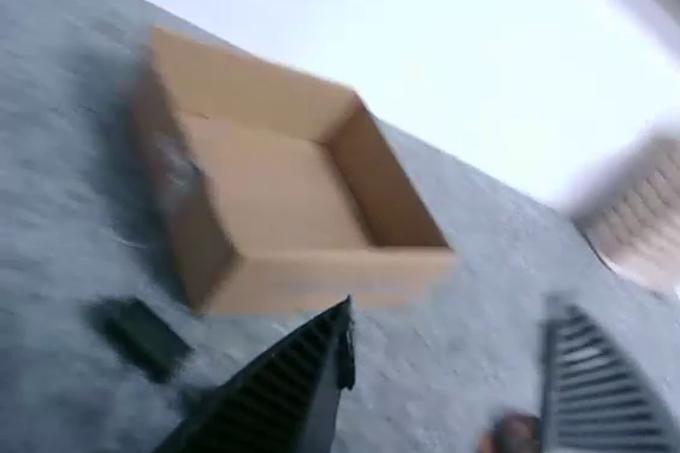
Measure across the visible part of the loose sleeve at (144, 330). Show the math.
Actual span ≈ 1.9 cm
Opposite edges: (124, 354), (157, 316)
Span in pixels = sqrt((157 - 124)^2 + (354 - 316)^2) = 50 px
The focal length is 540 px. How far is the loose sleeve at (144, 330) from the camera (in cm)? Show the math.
Depth = focal length * actual span / span in pixels = 540 * 1.9 / 50 = 20.5 cm
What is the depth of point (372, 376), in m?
0.29
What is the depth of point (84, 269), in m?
0.23
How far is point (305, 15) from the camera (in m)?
0.44
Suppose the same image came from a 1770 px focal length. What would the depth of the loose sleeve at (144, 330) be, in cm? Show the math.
Depth = focal length * actual span / span in pixels = 1770 * 1.9 / 50 = 67.3 cm
